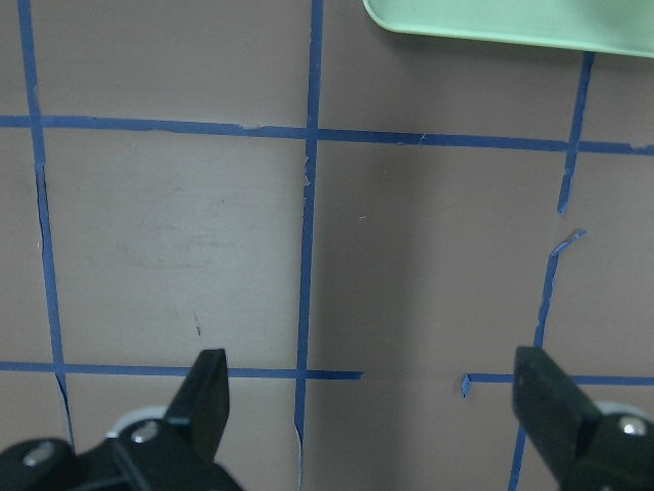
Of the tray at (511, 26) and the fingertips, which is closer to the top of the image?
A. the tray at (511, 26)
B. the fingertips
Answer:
A.
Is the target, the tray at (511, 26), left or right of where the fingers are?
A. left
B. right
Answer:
B.
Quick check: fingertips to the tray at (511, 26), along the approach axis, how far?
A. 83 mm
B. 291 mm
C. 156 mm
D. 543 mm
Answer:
B.
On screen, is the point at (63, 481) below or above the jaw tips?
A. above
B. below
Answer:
B.
